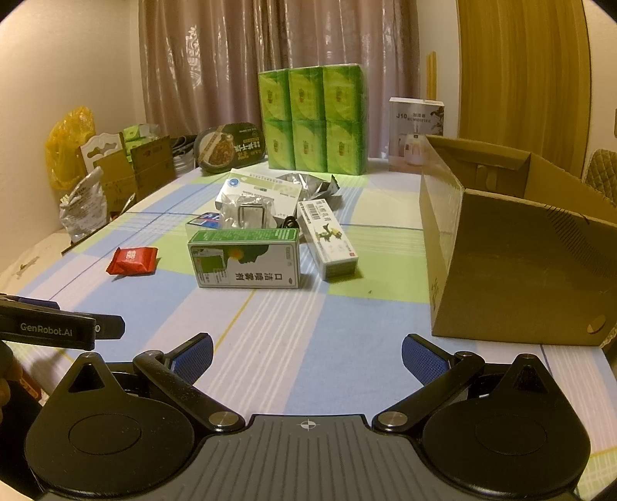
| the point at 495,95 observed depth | 22.8 inches. |
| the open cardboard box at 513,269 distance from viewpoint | 6.9 inches. |
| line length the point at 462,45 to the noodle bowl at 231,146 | 28.1 inches. |
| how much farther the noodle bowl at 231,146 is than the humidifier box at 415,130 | 4.9 inches. |
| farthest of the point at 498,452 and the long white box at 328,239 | The long white box at 328,239. |
